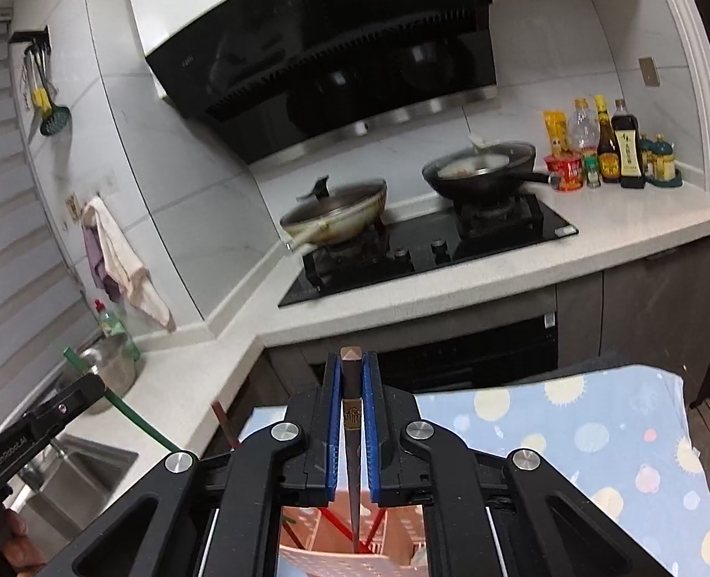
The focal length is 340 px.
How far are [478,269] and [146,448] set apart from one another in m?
0.748

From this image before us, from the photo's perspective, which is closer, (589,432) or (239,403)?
(589,432)

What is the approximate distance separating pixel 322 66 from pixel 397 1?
0.973ft

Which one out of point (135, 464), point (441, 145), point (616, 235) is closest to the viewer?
point (135, 464)

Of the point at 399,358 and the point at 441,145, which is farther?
the point at 441,145

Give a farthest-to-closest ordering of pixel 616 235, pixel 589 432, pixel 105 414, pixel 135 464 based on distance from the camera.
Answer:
pixel 105 414, pixel 616 235, pixel 135 464, pixel 589 432

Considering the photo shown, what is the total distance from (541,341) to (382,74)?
831 mm

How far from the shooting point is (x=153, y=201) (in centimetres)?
70.6

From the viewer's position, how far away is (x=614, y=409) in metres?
0.339

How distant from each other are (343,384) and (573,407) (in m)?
0.415

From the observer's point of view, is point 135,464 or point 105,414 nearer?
point 135,464

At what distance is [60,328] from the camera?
75.5cm

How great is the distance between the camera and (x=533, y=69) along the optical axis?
34.02 inches

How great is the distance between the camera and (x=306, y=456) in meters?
0.074

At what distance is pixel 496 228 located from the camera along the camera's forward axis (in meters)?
0.798

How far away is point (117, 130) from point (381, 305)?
2.428 feet

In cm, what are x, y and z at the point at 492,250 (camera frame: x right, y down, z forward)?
(30.9, -8.4, 72.3)

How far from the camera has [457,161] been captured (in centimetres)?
81.5

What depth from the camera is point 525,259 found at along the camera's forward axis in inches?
25.42

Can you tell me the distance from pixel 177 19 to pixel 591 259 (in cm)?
114.6

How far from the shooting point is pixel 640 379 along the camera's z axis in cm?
35.1

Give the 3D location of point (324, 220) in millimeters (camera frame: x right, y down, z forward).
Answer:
(-75, -167, 831)

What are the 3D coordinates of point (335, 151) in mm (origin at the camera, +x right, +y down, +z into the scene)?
(-66, -474, 1121)
